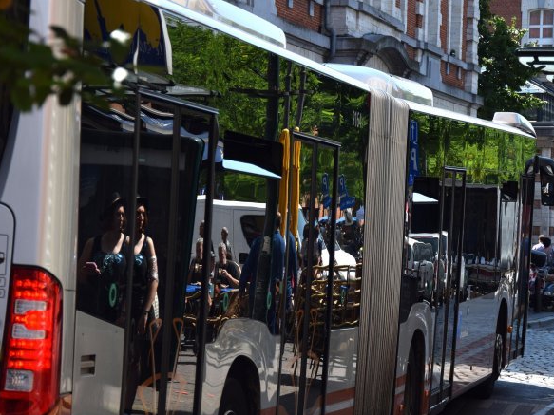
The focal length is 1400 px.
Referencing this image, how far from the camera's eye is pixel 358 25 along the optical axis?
3389cm

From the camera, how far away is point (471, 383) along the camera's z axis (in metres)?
14.1

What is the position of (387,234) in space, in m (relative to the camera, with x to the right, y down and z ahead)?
(0.82, 0.20, 10.46)

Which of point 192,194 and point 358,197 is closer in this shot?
point 192,194

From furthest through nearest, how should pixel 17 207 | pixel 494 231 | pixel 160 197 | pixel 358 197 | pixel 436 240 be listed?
pixel 494 231 > pixel 436 240 > pixel 358 197 > pixel 160 197 > pixel 17 207

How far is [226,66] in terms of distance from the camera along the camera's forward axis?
6.81 meters

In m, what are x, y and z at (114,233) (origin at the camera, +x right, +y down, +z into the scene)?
(-0.65, 0.10, 5.57)

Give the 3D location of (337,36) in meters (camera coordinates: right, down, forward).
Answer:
(1.41, -3.96, 32.41)

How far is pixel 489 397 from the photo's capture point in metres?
15.7

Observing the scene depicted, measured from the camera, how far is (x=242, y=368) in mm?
7334

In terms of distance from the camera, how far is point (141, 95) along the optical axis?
5.74m

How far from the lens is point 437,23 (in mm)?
43423

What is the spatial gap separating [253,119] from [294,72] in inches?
34.5

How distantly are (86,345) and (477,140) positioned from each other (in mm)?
8901

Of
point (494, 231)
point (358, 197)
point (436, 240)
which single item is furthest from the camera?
point (494, 231)

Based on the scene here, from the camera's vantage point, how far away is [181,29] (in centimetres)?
627

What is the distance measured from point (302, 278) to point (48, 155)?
3.40 m

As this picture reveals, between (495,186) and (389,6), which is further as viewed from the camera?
(389,6)

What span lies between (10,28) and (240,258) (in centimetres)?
486

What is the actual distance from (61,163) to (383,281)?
216 inches

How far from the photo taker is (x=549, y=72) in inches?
611

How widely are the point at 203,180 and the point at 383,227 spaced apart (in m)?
4.03
